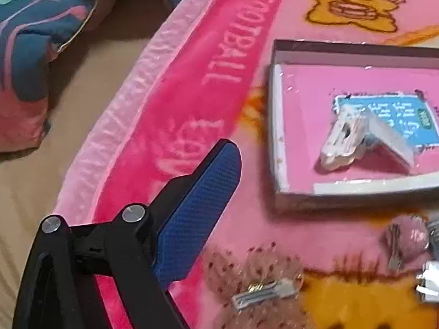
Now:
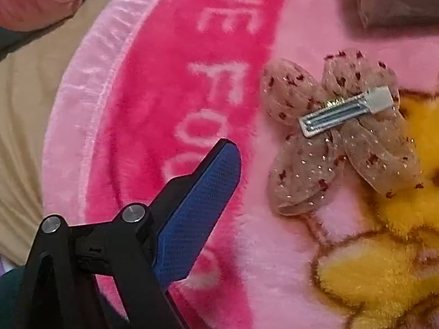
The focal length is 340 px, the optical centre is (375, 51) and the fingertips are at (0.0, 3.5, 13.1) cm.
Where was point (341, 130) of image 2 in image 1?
[261, 305]
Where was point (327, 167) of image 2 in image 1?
[253, 326]
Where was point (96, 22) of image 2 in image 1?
[66, 182]
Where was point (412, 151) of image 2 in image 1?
[308, 320]
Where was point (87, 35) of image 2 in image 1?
[61, 194]
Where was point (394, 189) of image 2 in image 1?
out of view
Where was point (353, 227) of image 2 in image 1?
out of view
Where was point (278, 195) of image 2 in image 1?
out of view
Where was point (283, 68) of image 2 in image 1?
[218, 256]
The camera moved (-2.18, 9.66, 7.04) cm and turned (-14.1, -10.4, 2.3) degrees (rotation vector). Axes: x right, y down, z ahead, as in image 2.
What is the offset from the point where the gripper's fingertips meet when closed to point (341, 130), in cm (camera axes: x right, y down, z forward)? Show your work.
Same point in image 1: (261, 305)
Lens distortion: too large to triangulate
Depth ≈ 16.4 cm
Right of the camera = (x − centre x) × depth ÷ focal length = (341 − 375) × 16.4 ÷ 340 = -1.6 cm
Down from the camera = (y − centre y) × depth ÷ focal length = (130 − 51) × 16.4 ÷ 340 = 3.8 cm
From the fingertips = (right, down, depth) − fingertips = (-1.6, 3.8, 16.4) − (0.0, 3.5, 13.1) = (-1.6, 0.3, 3.3) cm
Between the fingers? no
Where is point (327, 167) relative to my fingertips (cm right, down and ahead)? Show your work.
Same point in image 1: (253, 326)
Lens distortion: too large to triangulate
Depth ≈ 15.9 cm
Right of the camera ≈ -2.4 cm
Down from the camera ≈ 5.7 cm
From the fingertips = (right, down, depth) − fingertips = (-2.4, 5.7, 15.9) − (0.0, 3.5, 13.1) = (-2.4, 2.2, 2.8) cm
Between the fingers? no
